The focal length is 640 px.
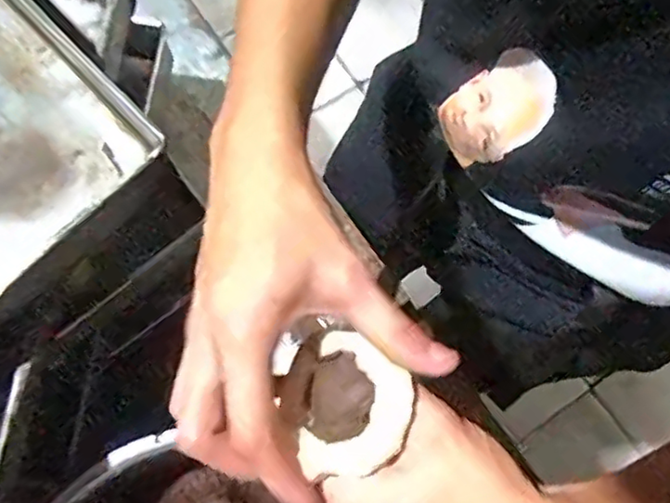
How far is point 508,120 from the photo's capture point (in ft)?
1.096

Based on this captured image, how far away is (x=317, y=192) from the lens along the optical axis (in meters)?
0.305

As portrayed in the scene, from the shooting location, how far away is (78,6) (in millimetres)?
590

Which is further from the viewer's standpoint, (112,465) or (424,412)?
(112,465)

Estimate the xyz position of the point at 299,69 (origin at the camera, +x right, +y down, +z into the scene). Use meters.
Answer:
(-0.018, -0.093, 0.330)

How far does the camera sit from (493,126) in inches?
13.40

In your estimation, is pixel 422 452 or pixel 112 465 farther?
pixel 112 465

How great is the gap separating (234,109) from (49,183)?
213 millimetres

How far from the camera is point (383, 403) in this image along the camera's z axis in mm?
299

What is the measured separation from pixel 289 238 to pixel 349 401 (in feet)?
0.265

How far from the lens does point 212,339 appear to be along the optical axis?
29.0cm

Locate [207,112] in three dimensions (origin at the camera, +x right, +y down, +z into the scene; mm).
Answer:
(-147, -160, 741)

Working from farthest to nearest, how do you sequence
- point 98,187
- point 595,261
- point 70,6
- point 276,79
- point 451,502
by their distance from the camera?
point 70,6 → point 98,187 → point 595,261 → point 276,79 → point 451,502

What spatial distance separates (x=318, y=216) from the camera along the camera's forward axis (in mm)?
301

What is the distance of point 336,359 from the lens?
0.316 meters

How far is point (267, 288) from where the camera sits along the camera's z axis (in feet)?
0.942

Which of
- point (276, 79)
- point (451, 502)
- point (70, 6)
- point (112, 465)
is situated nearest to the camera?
point (451, 502)

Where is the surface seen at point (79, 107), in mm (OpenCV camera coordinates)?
(-196, -111, 495)

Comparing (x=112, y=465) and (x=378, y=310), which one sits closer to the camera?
(x=378, y=310)

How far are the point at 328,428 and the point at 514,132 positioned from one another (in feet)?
0.570

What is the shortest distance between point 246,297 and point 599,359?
1.310ft

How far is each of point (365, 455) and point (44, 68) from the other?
1.303ft
